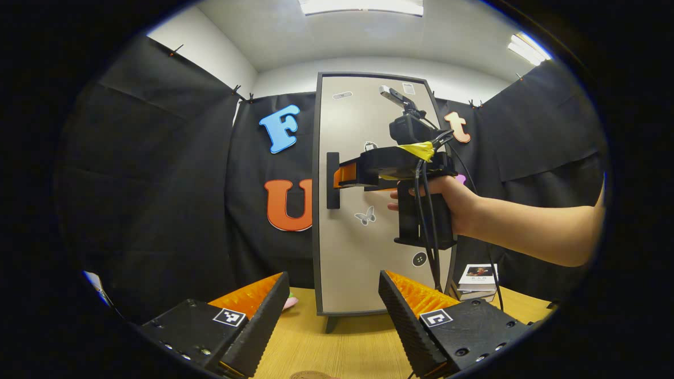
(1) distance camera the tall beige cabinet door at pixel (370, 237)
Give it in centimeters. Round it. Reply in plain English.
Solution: The tall beige cabinet door at pixel (370, 237) appears at a camera distance of 41 cm.
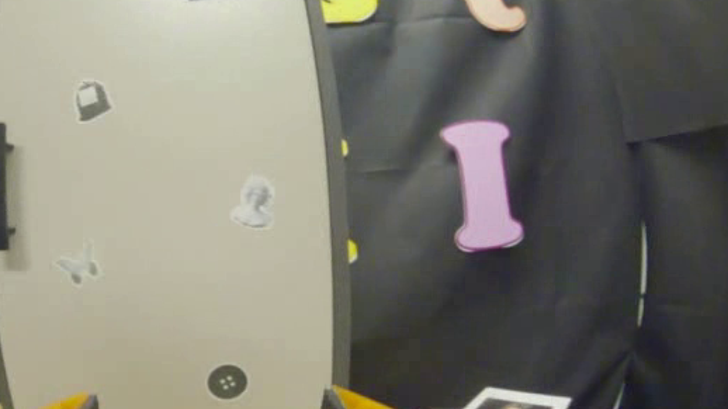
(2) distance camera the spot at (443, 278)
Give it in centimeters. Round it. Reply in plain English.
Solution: The spot at (443, 278) appears at a camera distance of 99 cm.
